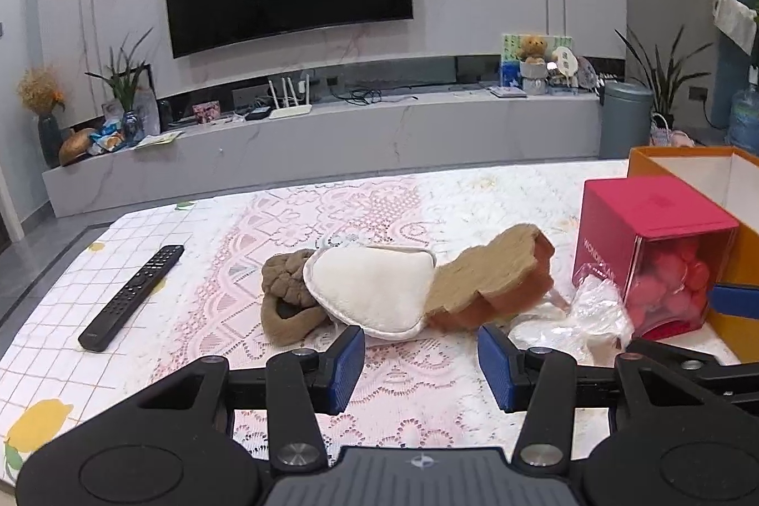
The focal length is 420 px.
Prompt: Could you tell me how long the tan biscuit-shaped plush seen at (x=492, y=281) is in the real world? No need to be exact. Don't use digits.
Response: Twelve centimetres.

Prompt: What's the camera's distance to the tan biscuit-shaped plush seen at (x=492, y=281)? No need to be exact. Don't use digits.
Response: Thirty-three centimetres.

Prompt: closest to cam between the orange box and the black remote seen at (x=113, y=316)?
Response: The black remote.

